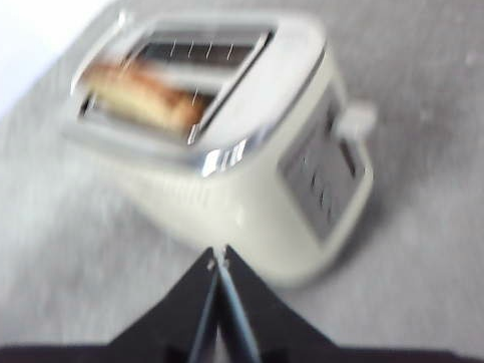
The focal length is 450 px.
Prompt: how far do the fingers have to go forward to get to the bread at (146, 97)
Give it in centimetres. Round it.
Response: Around 23 centimetres.

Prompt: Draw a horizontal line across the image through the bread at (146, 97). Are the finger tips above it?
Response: No.

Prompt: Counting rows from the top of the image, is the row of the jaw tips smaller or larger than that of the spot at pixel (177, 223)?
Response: Larger.

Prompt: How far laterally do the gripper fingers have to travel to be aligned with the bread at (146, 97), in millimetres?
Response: Left: 55 millimetres.

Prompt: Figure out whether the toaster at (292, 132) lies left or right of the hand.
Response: Right.

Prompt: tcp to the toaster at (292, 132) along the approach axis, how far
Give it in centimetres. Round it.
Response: Around 19 centimetres.

